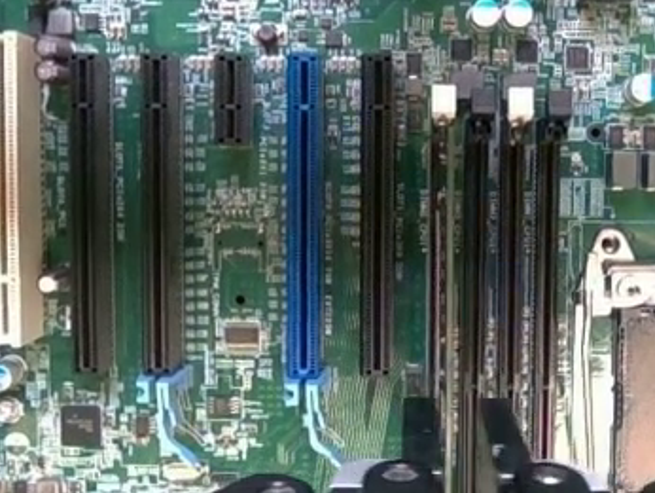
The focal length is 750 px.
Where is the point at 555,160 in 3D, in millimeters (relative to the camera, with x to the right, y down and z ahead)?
(65, -24, 206)

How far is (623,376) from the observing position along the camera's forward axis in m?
0.213

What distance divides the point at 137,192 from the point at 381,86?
0.078 metres

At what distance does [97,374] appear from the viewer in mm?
228

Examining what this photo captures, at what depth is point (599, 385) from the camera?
0.214 m

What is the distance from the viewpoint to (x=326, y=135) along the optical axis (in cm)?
21.6

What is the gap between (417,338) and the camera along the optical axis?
0.717 ft

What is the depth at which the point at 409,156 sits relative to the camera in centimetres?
21.4

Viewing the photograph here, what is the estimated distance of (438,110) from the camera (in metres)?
0.195

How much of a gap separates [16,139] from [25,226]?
24 mm

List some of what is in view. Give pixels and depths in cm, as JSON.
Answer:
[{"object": "ram", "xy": [453, 353], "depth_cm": 21.6}, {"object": "green motherboard", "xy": [233, 296], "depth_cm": 22.3}]

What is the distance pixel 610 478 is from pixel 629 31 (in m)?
0.131

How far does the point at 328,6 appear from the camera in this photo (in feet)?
0.698

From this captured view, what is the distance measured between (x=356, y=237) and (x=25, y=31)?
0.112m

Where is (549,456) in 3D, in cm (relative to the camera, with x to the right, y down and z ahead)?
(6.5, 6.1, 21.5)
